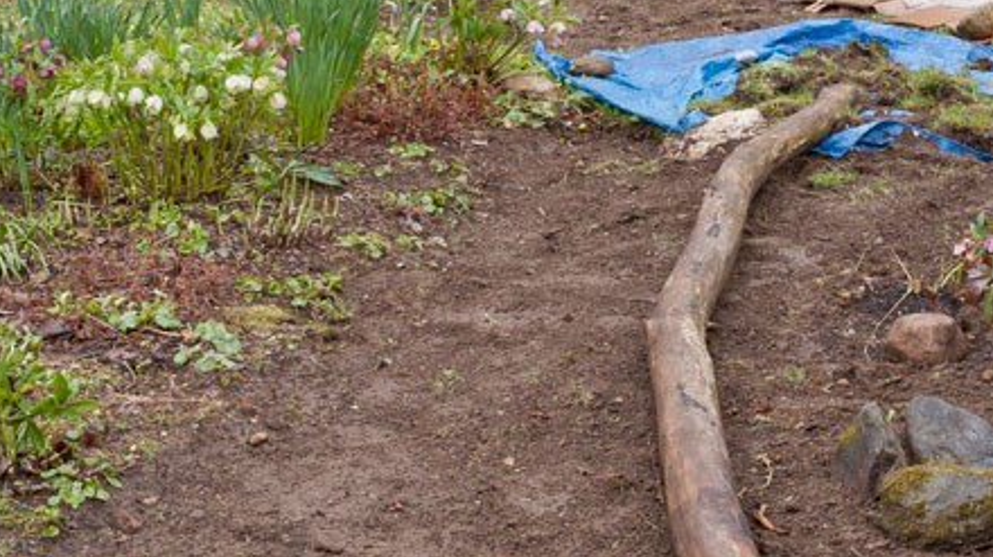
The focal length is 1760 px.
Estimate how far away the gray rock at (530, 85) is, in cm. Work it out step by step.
Opposite edges: (501, 81), (559, 89)
Physical span ≈ 21.6 cm
Span in pixels = √((559 − 501)² + (89 − 81)²) = 59 px
Distance from the camera = focal length × physical span ÷ span in pixels = 1760 × 21.6 ÷ 59 = 644.3 cm
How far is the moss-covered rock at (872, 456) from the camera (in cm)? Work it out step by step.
Opposite edges: (888, 413), (842, 486)
Physical span ≈ 17.0 cm
Span in pixels = √((888 − 842)² + (486 − 413)²) = 86 px
Distance from the camera = focal length × physical span ÷ span in pixels = 1760 × 17.0 ÷ 86 = 347.9 cm
